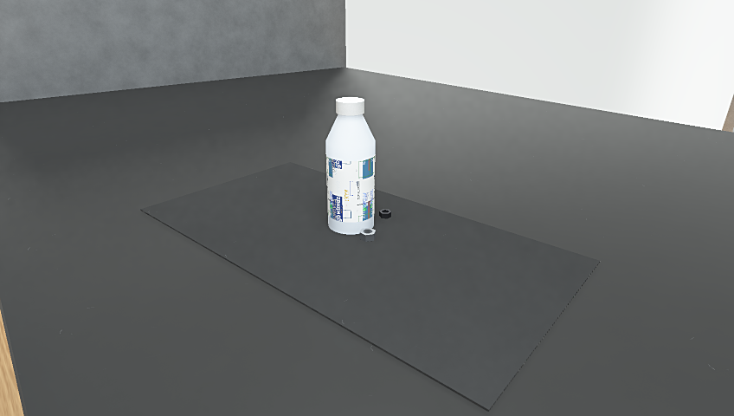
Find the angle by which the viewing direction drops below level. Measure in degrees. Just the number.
24
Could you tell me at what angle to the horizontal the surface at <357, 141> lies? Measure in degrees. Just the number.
64
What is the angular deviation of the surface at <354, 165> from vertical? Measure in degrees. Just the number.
0
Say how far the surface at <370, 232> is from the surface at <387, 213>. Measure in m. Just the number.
0.050
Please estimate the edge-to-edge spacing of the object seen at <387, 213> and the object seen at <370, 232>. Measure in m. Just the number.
0.044
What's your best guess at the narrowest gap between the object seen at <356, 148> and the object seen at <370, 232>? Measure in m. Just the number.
0.005
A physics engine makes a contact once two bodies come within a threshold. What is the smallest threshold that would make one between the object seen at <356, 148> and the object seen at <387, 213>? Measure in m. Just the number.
0.012
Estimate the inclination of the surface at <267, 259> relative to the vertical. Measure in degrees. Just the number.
90
